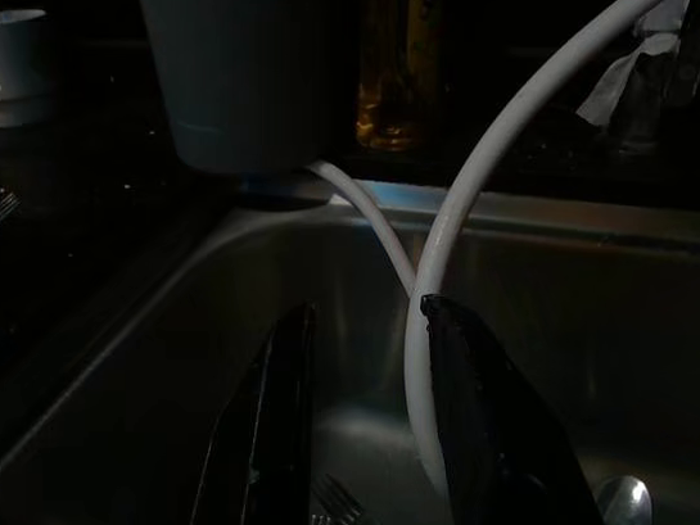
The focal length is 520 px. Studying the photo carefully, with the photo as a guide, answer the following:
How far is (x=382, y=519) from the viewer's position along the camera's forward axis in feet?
1.151

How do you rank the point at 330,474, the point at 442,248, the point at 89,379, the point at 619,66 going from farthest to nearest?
1. the point at 330,474
2. the point at 619,66
3. the point at 89,379
4. the point at 442,248

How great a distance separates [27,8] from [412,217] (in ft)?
1.325

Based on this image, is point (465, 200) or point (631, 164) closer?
point (465, 200)

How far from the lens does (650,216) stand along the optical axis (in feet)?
0.999

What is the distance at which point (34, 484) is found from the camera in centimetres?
20.4

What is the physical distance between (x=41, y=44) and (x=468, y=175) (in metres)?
0.380

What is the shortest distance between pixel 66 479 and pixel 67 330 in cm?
6.3

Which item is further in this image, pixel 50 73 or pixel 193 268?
pixel 50 73

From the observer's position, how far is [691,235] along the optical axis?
0.977ft

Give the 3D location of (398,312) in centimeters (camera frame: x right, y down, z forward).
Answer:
(3.2, 3.2, 34.5)

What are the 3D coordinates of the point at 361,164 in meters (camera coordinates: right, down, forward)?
(0.007, -0.064, 0.339)

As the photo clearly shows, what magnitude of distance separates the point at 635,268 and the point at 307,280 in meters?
0.194

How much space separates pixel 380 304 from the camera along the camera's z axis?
34.4 cm

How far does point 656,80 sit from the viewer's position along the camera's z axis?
28.7cm

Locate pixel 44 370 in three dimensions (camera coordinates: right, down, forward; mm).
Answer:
(-127, 45, 212)

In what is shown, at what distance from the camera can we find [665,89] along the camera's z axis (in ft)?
0.921

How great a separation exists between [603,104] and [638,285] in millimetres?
108

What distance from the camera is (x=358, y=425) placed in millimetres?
381

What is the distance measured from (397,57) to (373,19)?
0.087 ft

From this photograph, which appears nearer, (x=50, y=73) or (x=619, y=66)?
(x=619, y=66)

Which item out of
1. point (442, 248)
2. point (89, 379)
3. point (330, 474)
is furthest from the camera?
point (330, 474)

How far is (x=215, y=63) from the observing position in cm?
28.8
